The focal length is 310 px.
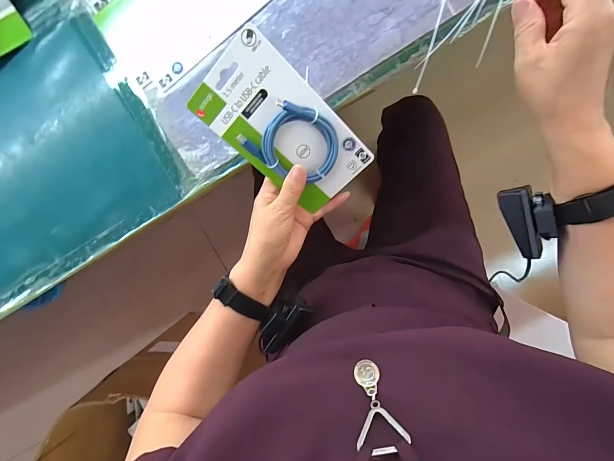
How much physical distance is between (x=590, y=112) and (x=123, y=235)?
19.44 inches

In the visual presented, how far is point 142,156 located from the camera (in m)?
0.371

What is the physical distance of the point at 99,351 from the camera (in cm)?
158.9

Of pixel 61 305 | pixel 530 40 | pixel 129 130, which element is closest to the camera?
pixel 530 40

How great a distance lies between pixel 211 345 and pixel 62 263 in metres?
0.242

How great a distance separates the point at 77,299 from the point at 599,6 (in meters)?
1.736

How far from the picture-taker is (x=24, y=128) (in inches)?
15.30

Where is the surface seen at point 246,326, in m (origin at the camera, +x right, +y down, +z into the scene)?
(-0.070, 0.110, 0.352)

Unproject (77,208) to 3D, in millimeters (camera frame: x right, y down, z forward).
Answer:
(-297, -29, 394)

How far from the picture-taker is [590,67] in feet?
0.766

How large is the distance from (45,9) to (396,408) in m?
0.567

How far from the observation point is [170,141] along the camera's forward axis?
0.368 metres

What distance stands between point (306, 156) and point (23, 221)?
384 mm

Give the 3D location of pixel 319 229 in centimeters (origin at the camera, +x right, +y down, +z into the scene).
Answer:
(2.5, -0.1, 60.8)

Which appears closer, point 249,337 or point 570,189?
point 570,189

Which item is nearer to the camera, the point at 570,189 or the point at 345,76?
the point at 570,189

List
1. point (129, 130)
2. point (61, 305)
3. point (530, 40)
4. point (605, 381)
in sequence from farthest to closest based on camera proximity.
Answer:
point (61, 305), point (129, 130), point (530, 40), point (605, 381)

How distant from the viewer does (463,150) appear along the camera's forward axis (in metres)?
0.988

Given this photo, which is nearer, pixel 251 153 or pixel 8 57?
pixel 251 153

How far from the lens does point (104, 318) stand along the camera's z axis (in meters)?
1.504

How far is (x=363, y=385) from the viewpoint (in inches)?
8.64

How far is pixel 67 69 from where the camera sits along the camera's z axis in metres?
0.376

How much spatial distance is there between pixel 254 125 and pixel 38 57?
0.303 m
